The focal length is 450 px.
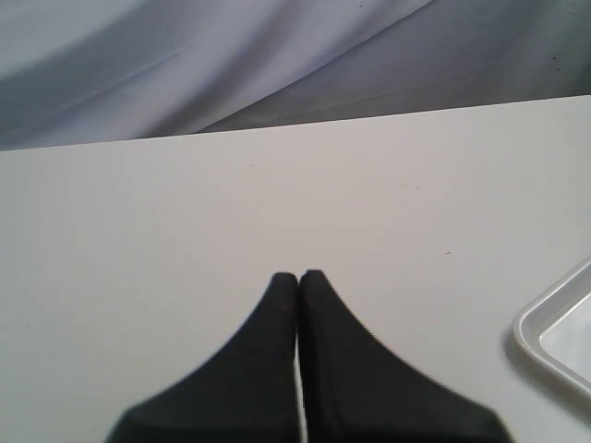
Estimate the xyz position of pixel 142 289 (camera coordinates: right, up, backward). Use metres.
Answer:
(-0.136, -0.079, -0.410)

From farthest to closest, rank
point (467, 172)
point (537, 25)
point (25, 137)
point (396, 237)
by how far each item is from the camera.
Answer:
point (537, 25), point (25, 137), point (467, 172), point (396, 237)

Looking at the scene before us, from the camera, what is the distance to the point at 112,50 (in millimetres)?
934

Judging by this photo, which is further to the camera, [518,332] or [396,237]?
[396,237]

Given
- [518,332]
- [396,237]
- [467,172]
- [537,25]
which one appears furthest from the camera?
[537,25]

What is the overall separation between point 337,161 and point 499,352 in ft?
1.04

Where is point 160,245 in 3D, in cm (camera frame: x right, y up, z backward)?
(-13.6, -4.6, -46.4)

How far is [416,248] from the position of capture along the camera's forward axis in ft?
1.37

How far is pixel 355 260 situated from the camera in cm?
41.2

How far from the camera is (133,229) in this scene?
19.51 inches

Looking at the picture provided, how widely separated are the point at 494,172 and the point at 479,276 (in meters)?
0.18

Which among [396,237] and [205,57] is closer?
[396,237]

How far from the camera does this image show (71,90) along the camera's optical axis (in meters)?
0.93

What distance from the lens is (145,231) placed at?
48.9 centimetres

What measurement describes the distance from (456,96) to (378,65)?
246mm

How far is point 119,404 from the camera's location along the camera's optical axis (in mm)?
312

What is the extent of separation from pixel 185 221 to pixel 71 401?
8.58 inches

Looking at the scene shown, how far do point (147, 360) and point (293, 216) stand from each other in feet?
0.68

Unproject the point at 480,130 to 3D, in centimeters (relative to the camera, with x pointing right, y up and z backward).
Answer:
(25.0, 9.4, -61.2)

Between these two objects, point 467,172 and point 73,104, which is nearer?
point 467,172

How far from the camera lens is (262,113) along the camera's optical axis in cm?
115.2

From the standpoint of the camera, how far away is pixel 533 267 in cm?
38.2

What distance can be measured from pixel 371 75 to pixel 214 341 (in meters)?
0.95
